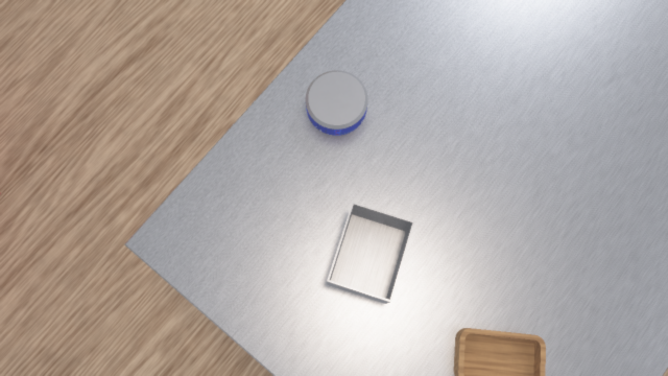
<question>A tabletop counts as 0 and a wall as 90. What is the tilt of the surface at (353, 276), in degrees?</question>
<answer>0</answer>
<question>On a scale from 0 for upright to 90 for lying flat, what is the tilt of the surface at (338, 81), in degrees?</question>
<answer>90</answer>
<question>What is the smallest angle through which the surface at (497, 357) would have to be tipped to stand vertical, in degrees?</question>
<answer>90</answer>
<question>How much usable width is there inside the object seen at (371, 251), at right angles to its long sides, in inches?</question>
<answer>3</answer>
